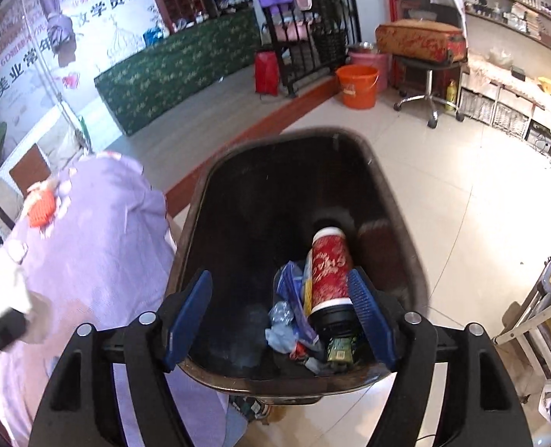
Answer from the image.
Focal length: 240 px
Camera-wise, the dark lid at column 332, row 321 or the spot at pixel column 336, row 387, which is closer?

the spot at pixel column 336, row 387

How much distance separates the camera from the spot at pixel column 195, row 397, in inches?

roughly 7.7 inches

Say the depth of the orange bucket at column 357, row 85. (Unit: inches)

roughly 48.8 inches

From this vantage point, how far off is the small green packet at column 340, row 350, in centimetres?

roughly 32.4 centimetres

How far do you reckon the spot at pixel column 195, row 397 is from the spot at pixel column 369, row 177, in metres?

roughly 0.301 metres

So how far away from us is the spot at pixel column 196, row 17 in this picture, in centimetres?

roughly 181.3 centimetres

